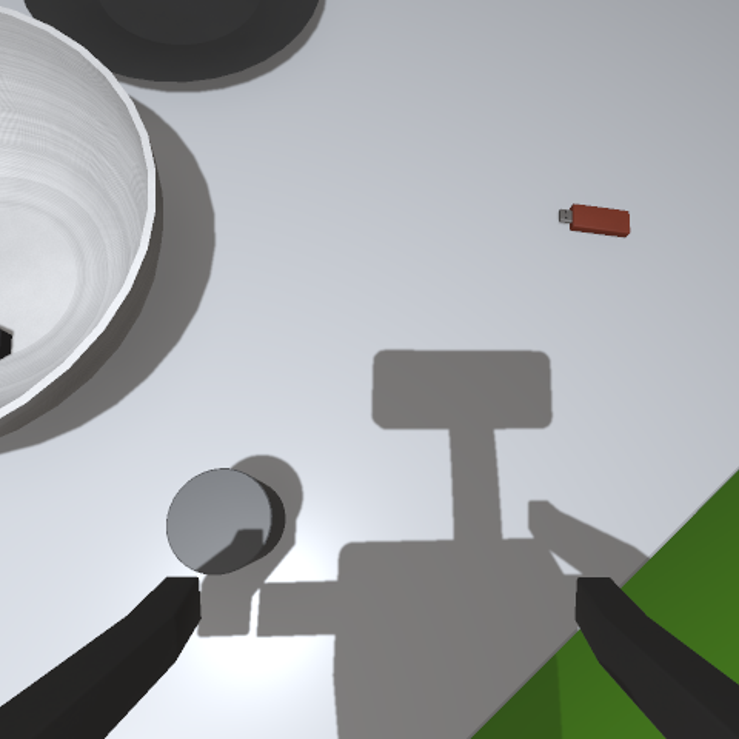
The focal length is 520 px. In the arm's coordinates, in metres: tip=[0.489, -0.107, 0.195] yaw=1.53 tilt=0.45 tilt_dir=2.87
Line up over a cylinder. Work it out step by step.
Cylinder: at (224, 521)
Going straight down, the gripper lands at: (363, 563)
Error right in the picture: about -0.054 m
Error up in the picture: about 0.019 m
Picture right, in the arm's axes = (cos(yaw), sin(yaw)) = (cos(1.53), sin(1.53)) = (0.041, 0.999)
Picture up, in the arm's axes = (-sin(yaw), cos(yaw)) = (-0.999, 0.041)
Move = error right * picture right + error up * picture up = -0.054 * (0.041, 0.999) + 0.019 * (-0.999, 0.041) = (-0.021, -0.053) m
Target = tip + move = (0.489, -0.107) + (-0.021, -0.053) = (0.468, -0.160) m
Length of the move = sqrt((-0.021)^2 + (-0.053)^2) = 0.057 m
Lined up before moving (within 0.02 m)? 0.057 >= 0.02, so no
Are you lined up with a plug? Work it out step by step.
Plug: at (596, 220)
Going straight down, the gripper lands at: (363, 563)
Error right in the picture: about 0.130 m
Error up in the picture: about 0.184 m
Picture right, in the arm's axes = (cos(yaw), sin(yaw)) = (cos(1.53), sin(1.53)) = (0.041, 0.999)
Picture up, in the arm's axes = (-sin(yaw), cos(yaw)) = (-0.999, 0.041)
Move = error right * picture right + error up * picture up = 0.130 * (0.041, 0.999) + 0.184 * (-0.999, 0.041) = (-0.178, 0.137) m
Target = tip + move = (0.489, -0.107) + (-0.178, 0.137) = (0.311, 0.030) m
Length of the move = sqrt((-0.178)^2 + 0.137^2) = 0.225 m
Lined up (within 0.02 m)? 0.225 >= 0.02, so no
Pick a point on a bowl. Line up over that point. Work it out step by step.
Bowl: at (13, 220)
Going straight down, the gripper lands at: (363, 563)
Error right in the picture: about -0.181 m
Error up in the picture: about 0.164 m
Picture right, in the arm's axes = (cos(yaw), sin(yaw)) = (cos(1.53), sin(1.53)) = (0.041, 0.999)
Picture up, in the arm's axes = (-sin(yaw), cos(yaw)) = (-0.999, 0.041)
Move = error right * picture right + error up * picture up = -0.181 * (0.041, 0.999) + 0.164 * (-0.999, 0.041) = (-0.171, -0.174) m
Target = tip + move = (0.489, -0.107) + (-0.171, -0.174) = (0.318, -0.281) m
Length of the move = sqrt((-0.171)^2 + (-0.174)^2) = 0.244 m
Lined up before moving (within 0.02 m)? 0.244 >= 0.02, so no
